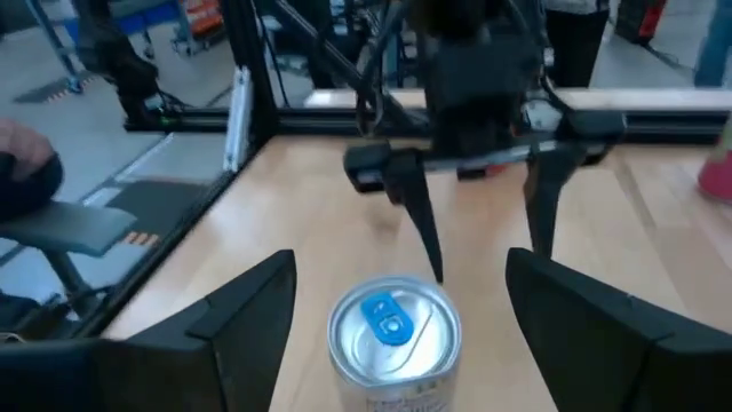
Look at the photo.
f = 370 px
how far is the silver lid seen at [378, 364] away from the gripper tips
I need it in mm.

46 mm

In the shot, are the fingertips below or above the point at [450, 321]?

above

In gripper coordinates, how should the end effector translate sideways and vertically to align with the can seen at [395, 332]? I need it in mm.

right by 1 mm and down by 38 mm

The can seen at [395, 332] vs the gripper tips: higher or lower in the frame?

lower

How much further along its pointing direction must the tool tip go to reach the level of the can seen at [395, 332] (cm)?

1.7 cm

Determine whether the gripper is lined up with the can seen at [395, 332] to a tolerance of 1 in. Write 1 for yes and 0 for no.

0

